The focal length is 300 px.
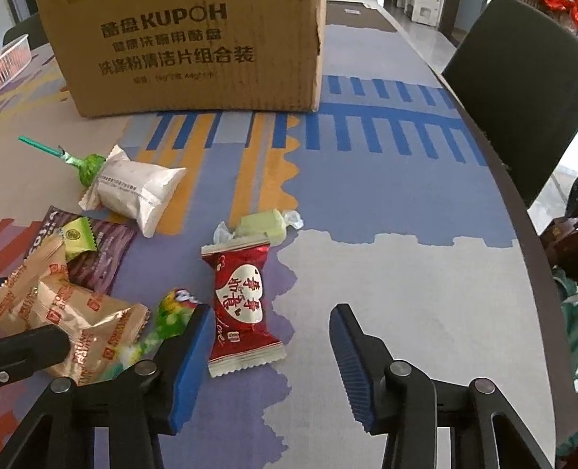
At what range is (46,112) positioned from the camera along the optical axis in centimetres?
26.4

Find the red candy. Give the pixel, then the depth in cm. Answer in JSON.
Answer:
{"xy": [244, 304], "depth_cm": 12.6}

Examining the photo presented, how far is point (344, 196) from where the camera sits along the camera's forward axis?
18.4 cm

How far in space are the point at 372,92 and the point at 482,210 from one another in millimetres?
151

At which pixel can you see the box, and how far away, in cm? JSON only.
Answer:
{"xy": [190, 27], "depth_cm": 16.3}

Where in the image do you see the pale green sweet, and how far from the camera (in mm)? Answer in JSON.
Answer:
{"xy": [263, 226], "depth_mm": 158}

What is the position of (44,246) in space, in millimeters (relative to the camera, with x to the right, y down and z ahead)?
(-130, 7, 121)

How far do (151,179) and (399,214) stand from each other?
152 mm

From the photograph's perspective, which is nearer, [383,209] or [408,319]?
[408,319]

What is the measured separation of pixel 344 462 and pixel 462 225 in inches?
6.13

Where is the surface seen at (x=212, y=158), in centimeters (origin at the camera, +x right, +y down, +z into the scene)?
(-5.4, -5.4, 20.3)

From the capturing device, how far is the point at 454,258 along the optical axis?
16.0cm

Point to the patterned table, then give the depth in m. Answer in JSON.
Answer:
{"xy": [390, 236], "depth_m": 0.168}

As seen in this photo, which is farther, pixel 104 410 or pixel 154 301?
pixel 154 301

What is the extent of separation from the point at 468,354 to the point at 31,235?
0.989ft

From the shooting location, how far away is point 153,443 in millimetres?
51

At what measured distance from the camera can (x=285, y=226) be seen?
0.528 ft

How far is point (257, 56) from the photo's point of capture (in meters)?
0.18

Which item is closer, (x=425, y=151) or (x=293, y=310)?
(x=293, y=310)

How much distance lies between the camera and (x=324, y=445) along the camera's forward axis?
0.358 feet

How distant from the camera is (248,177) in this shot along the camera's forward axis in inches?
7.56
